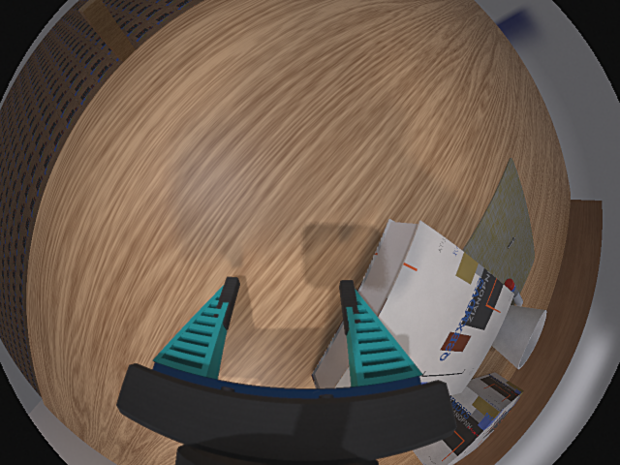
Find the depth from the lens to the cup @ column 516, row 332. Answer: 13.9 cm
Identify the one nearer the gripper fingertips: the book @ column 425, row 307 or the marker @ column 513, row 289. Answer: The book
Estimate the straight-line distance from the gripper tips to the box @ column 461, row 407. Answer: 33.2 cm
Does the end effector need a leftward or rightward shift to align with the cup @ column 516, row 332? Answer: Right
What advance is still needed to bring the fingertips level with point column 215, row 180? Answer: 3.6 cm
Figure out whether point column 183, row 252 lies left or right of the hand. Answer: Left
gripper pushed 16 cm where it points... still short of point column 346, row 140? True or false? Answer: False
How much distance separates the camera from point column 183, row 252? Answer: 11.6 cm
